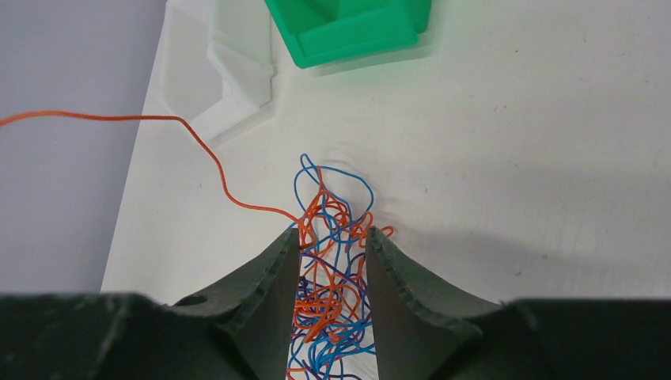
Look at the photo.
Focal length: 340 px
- camera distance the spot at (208, 83) minus the spot at (629, 350): 40.6cm
- farther-by the spot at (123, 129) vs the spot at (604, 129): 49.7cm
- the spot at (334, 153) depth estimate: 30.0cm
- the spot at (545, 170) depth value: 19.1cm
- the spot at (351, 333) distance from lens: 24.7cm
- the spot at (629, 350) ↔ the spot at (604, 129) distance: 19.4cm
